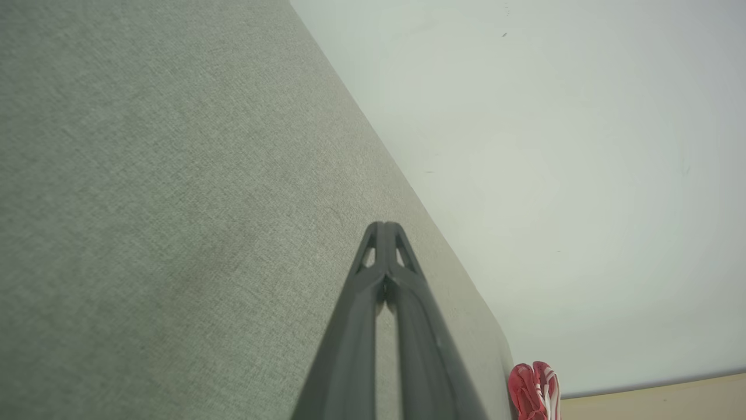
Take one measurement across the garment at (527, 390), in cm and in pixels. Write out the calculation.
Physical size ≈ 8.4 cm
Edges: (509, 391), (559, 390)
Size in pixels = √((559 − 509)² + (391 − 390)²) = 50 px
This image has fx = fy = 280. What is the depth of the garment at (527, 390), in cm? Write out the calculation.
Distance from the camera = focal length × physical size ÷ size in pixels = 280 × 8.4 ÷ 50 = 47.0 cm
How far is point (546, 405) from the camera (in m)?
0.478
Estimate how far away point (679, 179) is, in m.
0.593
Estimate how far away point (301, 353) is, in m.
0.184
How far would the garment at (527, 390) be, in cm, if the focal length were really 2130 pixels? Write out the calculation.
Distance from the camera = focal length × physical size ÷ size in pixels = 2130 × 8.4 ÷ 50 = 357.8 cm
